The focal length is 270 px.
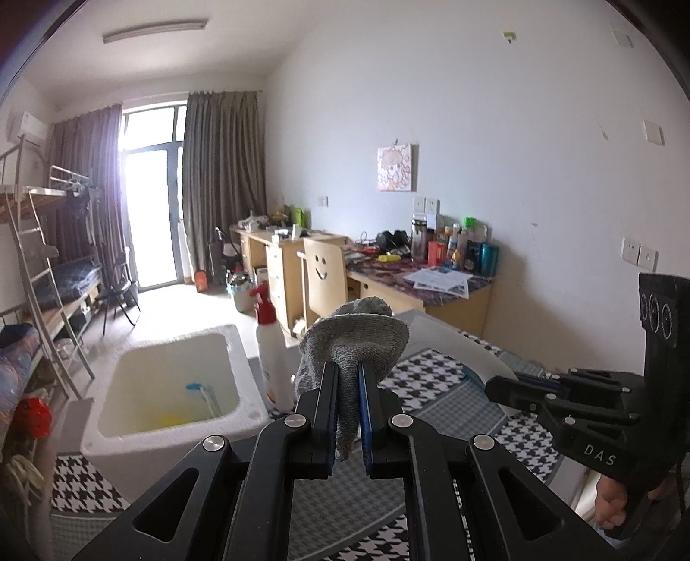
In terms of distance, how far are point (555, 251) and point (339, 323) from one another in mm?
1183

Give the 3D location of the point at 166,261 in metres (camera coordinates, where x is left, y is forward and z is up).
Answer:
(2.476, 3.022, 0.542)

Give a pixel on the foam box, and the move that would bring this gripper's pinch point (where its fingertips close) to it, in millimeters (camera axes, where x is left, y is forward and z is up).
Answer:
(173, 389), offset (213, 133, -74)

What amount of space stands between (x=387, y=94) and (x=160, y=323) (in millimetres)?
2739

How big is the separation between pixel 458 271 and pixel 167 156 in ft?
12.210

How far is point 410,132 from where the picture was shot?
4.310 feet

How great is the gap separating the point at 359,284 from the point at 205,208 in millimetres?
2889

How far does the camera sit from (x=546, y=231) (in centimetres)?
88.1

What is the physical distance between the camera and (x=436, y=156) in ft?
4.048

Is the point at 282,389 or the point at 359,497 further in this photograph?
the point at 282,389

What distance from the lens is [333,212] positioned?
2.149m

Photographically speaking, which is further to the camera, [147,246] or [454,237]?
[147,246]

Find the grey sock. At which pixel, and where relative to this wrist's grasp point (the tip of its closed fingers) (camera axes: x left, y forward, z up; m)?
(356, 341), offset (-0.005, -0.003, 0.015)

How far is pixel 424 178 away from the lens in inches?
52.81

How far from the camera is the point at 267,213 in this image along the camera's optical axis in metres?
3.463

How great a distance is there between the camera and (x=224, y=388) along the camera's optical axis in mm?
290

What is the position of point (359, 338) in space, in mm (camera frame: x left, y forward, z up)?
(-6, 130, -18)

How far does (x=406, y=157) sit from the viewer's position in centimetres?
138.4

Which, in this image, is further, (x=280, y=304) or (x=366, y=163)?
(x=280, y=304)
